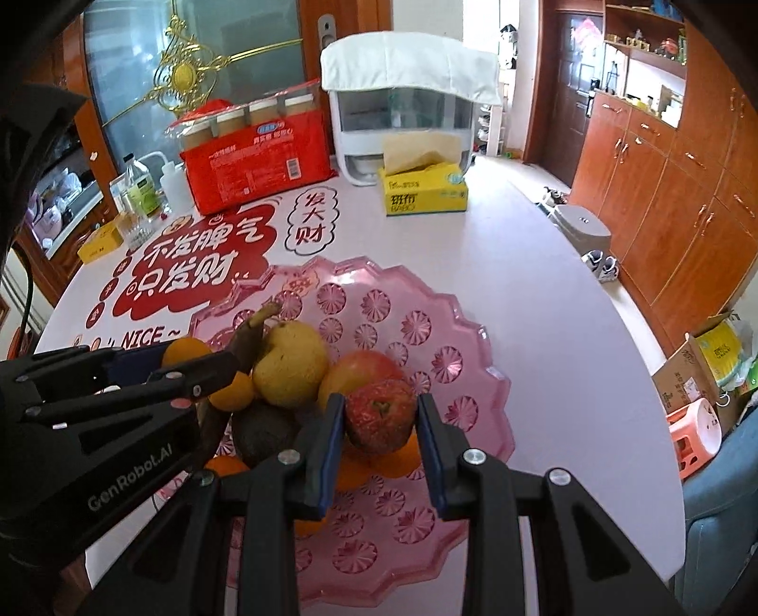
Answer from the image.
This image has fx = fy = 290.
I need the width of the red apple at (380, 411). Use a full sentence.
The estimated width of the red apple at (380, 411) is 2.7 centimetres.

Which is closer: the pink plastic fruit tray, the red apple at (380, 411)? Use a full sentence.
Out of the pink plastic fruit tray and the red apple at (380, 411), closest to the camera is the red apple.

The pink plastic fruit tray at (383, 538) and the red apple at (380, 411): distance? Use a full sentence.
Going straight from the pink plastic fruit tray at (383, 538) to the red apple at (380, 411) covers 11.2 centimetres.

